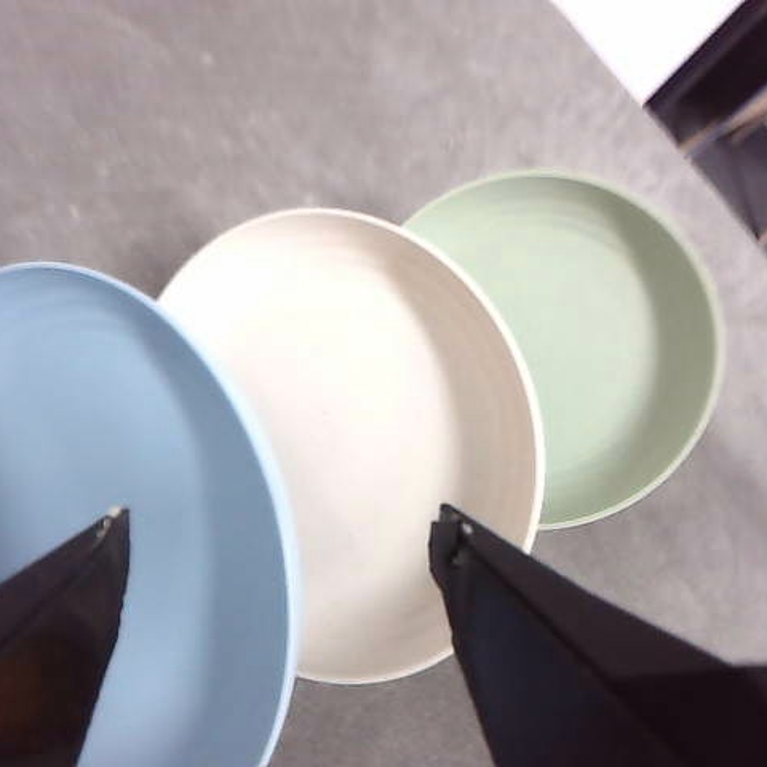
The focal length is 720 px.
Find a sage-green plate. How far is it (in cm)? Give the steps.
Position in the image: (603, 296)
Endpoints: (522, 173), (661, 481)
Size in the image = sqrt((661 - 522)^2 + (481 - 173)^2) = 338 px
Actual size: about 17.8 cm
Distance = focal length * actual size / size in the image = 720 * 17.8 / 338 = 37.9 cm
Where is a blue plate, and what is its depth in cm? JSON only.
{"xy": [45, 398], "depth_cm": 27.2}
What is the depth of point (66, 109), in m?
0.505
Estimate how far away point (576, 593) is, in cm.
9.6
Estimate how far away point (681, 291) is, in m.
0.377
